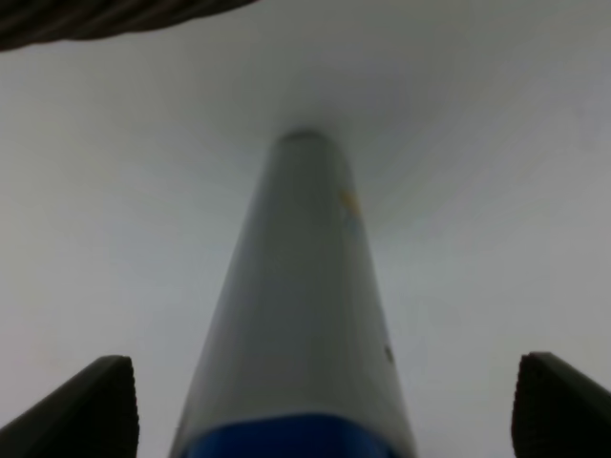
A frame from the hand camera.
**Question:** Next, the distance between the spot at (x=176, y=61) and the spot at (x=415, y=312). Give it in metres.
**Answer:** 0.132 metres

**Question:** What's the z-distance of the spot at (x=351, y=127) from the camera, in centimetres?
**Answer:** 20.6 centimetres

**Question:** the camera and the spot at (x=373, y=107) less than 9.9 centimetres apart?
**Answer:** nope

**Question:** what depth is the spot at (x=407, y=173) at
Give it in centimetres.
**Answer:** 21.2 centimetres

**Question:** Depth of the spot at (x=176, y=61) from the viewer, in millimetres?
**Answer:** 196 millimetres

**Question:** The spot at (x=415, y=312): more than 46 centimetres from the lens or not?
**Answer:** nope

